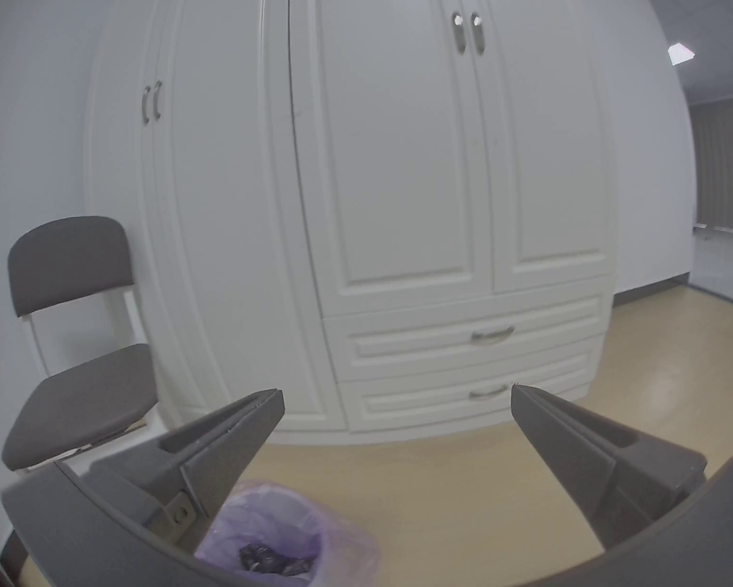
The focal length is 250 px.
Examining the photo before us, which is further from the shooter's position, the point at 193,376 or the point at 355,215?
the point at 193,376

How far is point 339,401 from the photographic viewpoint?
0.651 metres

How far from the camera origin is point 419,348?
0.582 metres

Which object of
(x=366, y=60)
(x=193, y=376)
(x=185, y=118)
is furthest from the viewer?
(x=193, y=376)

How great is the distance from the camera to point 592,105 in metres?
0.352

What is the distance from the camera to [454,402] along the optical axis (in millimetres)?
634

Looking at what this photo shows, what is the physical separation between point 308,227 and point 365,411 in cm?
50.0

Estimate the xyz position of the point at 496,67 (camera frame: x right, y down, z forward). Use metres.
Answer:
(0.273, -0.486, 0.359)

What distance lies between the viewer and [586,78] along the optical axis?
32.8cm

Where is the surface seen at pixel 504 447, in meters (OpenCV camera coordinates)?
(0.384, 0.455, 0.595)

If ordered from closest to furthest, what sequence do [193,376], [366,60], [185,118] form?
[366,60], [185,118], [193,376]

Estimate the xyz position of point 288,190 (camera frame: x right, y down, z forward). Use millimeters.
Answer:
(-168, -212, 483)

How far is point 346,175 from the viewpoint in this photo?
1.534 ft

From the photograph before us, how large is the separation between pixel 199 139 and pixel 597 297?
110.2 cm

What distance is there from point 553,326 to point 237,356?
841 millimetres

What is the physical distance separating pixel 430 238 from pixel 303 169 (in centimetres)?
30.3

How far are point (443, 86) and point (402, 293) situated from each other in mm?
454

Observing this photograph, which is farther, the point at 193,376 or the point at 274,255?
the point at 193,376

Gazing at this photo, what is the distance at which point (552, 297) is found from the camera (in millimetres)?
524

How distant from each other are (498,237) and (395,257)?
0.234m

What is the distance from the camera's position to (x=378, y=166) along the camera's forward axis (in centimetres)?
45.7

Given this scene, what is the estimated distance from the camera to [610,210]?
43.7cm

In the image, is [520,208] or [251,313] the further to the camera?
[251,313]
